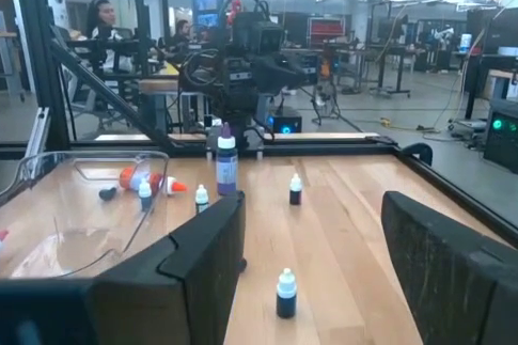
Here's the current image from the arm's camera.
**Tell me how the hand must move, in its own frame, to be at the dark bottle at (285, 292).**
Left by 12 mm / down by 177 mm / forward by 157 mm.

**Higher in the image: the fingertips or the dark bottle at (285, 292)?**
The fingertips.

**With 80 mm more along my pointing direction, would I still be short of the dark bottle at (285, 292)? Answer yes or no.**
Yes.

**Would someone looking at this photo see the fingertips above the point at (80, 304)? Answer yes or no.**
Yes.

